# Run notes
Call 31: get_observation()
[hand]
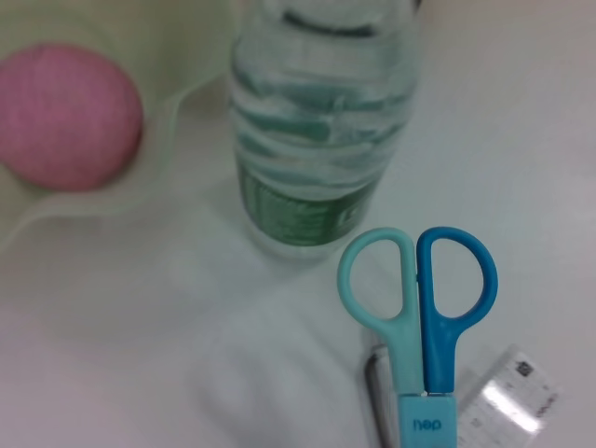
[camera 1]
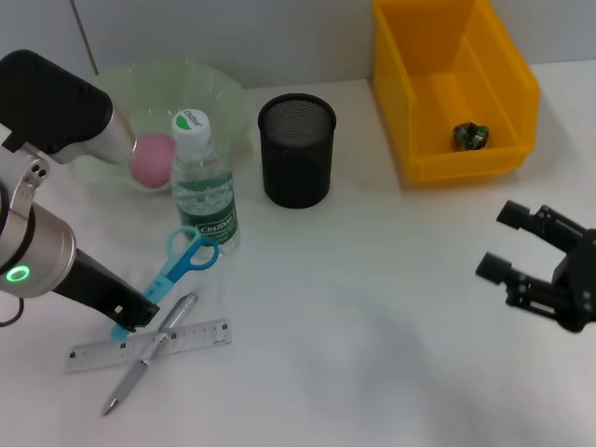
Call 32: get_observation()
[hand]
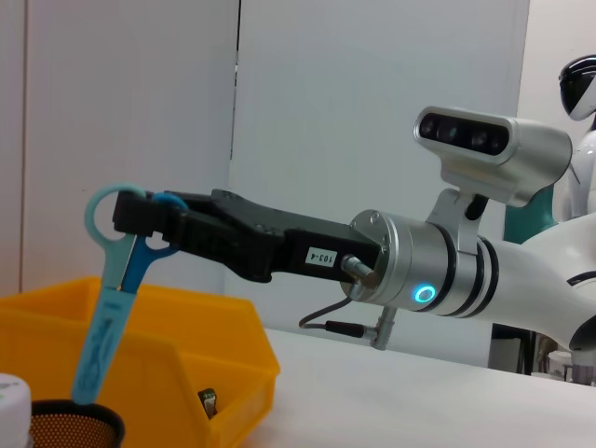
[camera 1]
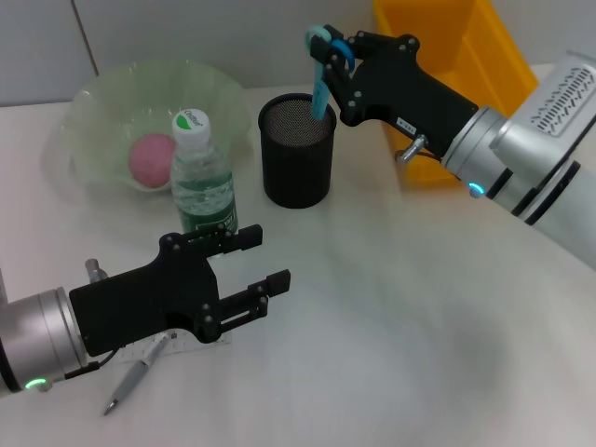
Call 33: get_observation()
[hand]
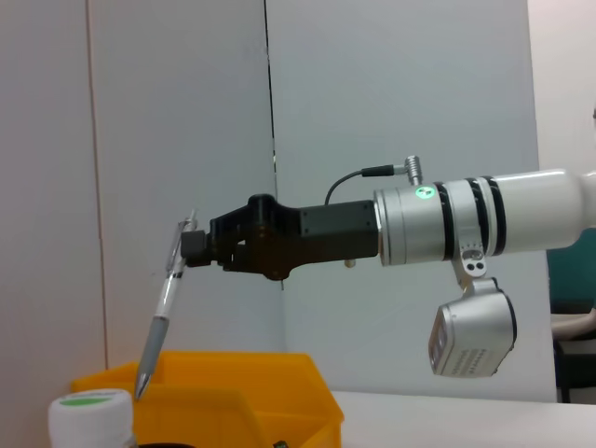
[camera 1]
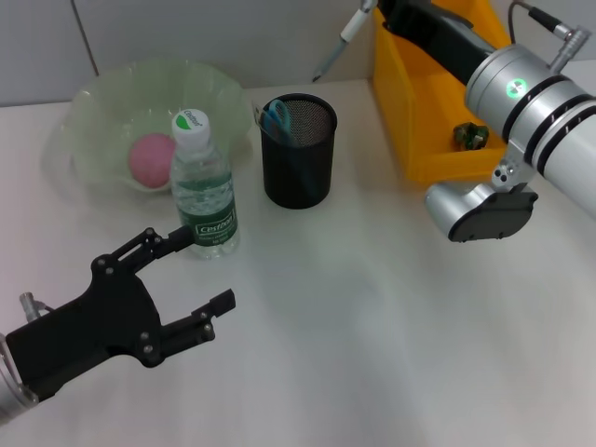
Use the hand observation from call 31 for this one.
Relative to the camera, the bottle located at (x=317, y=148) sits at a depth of 17 centimeters.
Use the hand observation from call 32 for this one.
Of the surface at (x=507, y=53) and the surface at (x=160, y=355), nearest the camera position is the surface at (x=160, y=355).
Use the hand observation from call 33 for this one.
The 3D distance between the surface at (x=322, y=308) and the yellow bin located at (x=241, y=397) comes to 47 centimeters.
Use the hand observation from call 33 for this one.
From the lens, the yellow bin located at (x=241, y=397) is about 46 centimeters away.
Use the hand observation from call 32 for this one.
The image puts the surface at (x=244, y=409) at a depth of 46 centimeters.
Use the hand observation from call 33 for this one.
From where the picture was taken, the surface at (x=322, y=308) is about 92 centimeters away.
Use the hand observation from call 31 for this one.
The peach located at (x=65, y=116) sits 23 centimeters from the camera.
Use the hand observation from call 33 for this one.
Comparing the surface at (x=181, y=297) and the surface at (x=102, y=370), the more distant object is the surface at (x=181, y=297).
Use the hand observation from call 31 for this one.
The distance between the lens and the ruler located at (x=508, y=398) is 25 centimeters.
